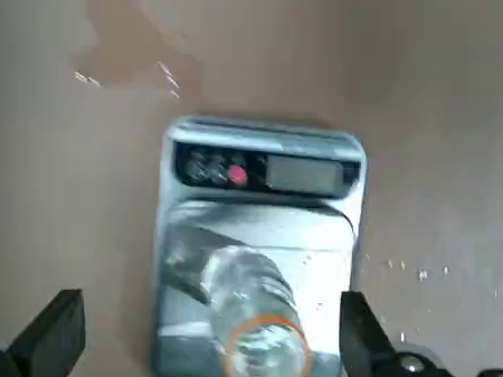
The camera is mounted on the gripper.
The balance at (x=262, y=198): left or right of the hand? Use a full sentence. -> Measured against the claw, the balance at (x=262, y=198) lies right.
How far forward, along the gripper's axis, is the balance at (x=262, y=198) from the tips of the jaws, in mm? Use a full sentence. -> Measured along the approach axis, the fingertips are short of the balance at (x=262, y=198) by 170 millimetres.
